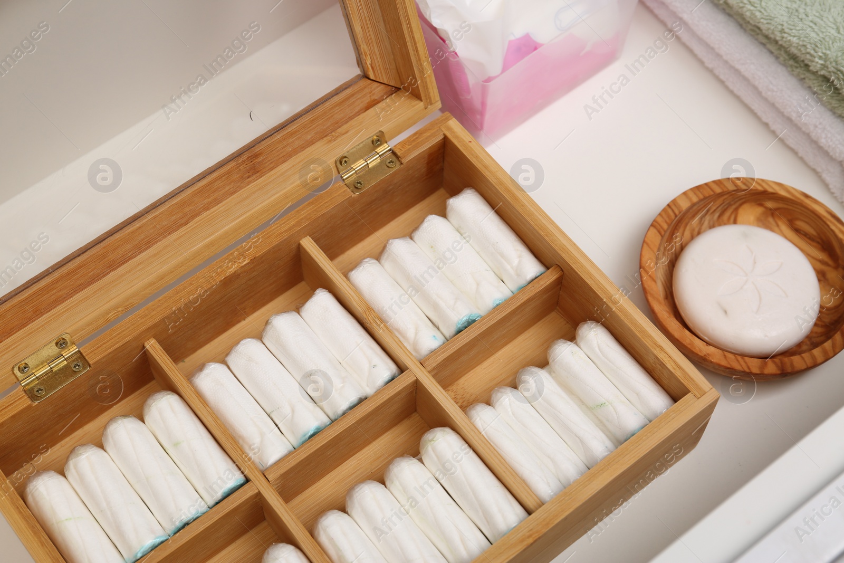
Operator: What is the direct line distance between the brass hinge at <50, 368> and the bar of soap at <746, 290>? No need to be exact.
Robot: 0.27 m
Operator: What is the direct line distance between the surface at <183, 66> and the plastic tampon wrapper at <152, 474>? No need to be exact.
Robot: 0.15 m
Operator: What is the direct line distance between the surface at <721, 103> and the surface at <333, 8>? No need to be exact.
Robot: 0.20 m
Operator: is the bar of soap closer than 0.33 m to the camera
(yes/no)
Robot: No
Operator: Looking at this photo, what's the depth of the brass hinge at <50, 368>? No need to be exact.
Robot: 0.44 m
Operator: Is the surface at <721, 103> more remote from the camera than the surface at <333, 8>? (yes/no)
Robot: Yes
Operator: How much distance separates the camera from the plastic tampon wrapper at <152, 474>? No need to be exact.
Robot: 0.45 m
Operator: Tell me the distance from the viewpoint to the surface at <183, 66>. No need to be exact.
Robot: 0.46 m
